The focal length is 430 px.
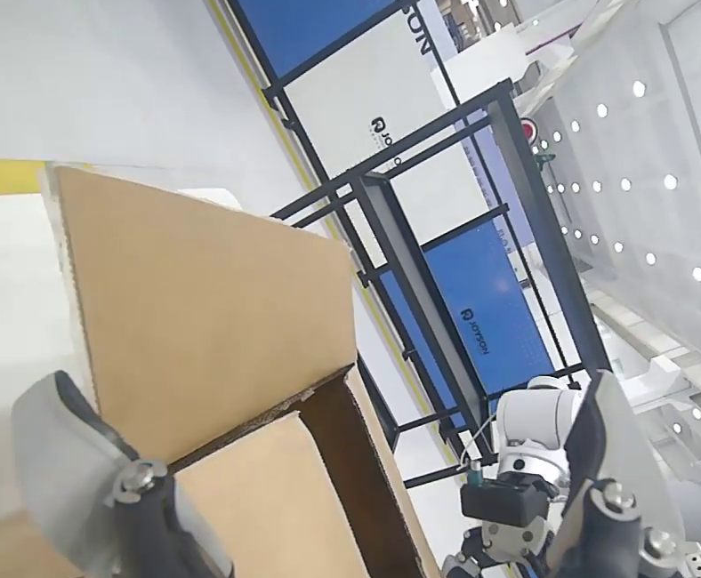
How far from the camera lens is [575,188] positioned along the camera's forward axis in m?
5.99

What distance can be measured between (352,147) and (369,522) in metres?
3.09

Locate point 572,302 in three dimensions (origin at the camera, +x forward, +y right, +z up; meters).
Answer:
(0.918, 0.495, -0.026)

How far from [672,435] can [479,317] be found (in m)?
3.98

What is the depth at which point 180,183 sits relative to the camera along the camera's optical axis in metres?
1.78

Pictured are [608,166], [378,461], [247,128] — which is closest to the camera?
[378,461]

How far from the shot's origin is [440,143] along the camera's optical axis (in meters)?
1.26

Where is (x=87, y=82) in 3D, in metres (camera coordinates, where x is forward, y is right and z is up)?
(1.550, -0.868, 0.681)

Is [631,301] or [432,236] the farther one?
[631,301]

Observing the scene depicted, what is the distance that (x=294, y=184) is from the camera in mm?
3008

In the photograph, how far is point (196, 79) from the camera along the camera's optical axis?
230.6 cm

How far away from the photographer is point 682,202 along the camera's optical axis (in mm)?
4709

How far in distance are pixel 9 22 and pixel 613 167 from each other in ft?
20.47

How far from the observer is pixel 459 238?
3.08m

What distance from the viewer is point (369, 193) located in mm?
1007

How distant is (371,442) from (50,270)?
0.31 m

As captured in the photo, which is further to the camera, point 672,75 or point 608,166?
point 608,166

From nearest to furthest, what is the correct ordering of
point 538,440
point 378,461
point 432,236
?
point 378,461
point 538,440
point 432,236

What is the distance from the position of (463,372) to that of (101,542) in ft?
3.78

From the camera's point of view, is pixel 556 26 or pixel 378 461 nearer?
pixel 378 461

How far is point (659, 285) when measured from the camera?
17.833ft

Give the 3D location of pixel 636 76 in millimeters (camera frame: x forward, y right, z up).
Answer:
(4773, 3182, 2397)

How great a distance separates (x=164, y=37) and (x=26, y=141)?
1260 mm
